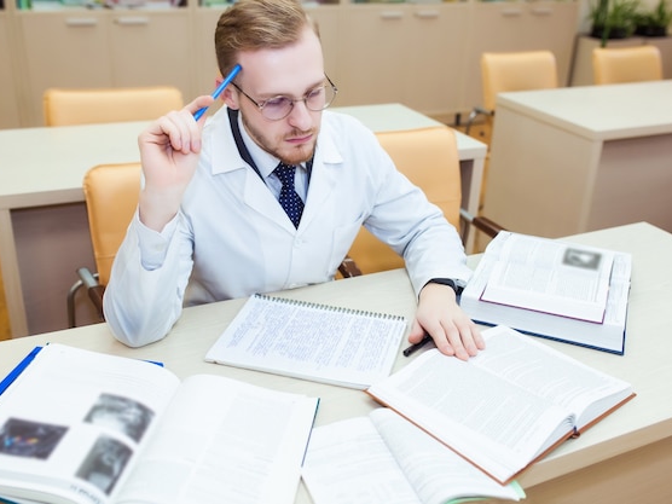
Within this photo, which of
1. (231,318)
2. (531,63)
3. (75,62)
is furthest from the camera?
(75,62)

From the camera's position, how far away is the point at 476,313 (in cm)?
117

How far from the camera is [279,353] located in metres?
1.06

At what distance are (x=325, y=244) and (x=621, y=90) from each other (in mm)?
2127

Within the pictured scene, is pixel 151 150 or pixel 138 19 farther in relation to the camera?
pixel 138 19

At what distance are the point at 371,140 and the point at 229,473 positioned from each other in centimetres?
91

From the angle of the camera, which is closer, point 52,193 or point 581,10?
point 52,193

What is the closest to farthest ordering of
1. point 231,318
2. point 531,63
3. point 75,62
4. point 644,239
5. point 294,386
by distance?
point 294,386, point 231,318, point 644,239, point 531,63, point 75,62

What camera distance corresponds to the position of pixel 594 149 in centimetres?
238

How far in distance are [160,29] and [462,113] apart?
2175 millimetres

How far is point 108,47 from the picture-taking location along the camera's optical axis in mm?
3856

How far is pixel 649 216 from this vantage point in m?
2.74

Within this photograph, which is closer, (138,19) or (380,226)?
(380,226)

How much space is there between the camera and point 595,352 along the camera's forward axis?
110cm

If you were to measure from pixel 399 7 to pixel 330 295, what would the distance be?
357 centimetres

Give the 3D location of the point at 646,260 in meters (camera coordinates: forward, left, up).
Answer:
(1.40, -0.65, -0.02)

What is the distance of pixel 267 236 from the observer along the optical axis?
1336mm

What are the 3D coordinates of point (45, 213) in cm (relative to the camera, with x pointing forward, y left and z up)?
(182, 78, 10)

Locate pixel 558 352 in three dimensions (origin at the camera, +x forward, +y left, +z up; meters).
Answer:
(1.07, -0.35, -0.16)

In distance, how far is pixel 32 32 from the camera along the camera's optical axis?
367cm

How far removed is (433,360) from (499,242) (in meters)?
0.42

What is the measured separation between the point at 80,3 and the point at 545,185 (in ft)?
9.04

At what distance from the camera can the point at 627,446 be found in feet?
3.00
